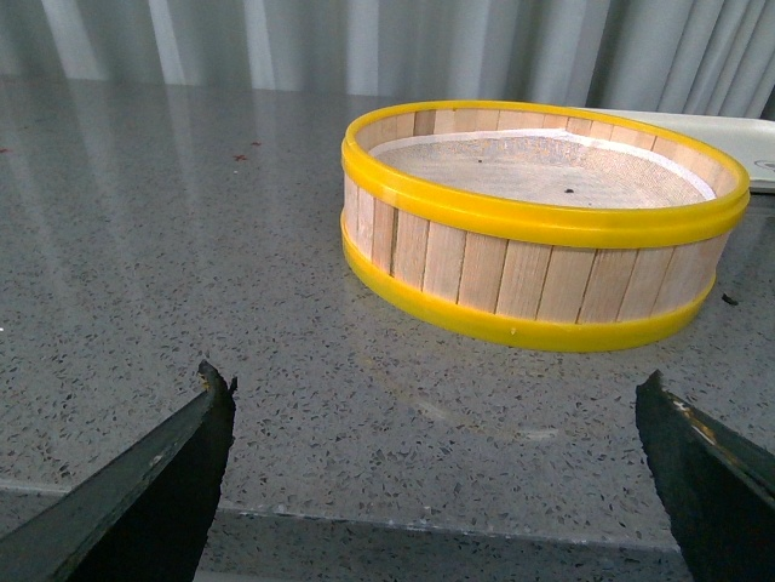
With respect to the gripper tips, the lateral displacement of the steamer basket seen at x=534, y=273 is 53 millimetres right.
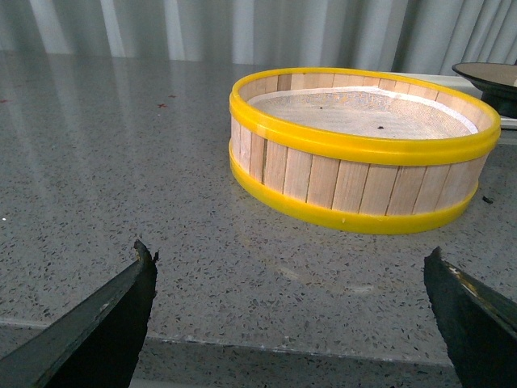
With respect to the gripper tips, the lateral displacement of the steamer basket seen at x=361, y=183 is 56 millimetres right.
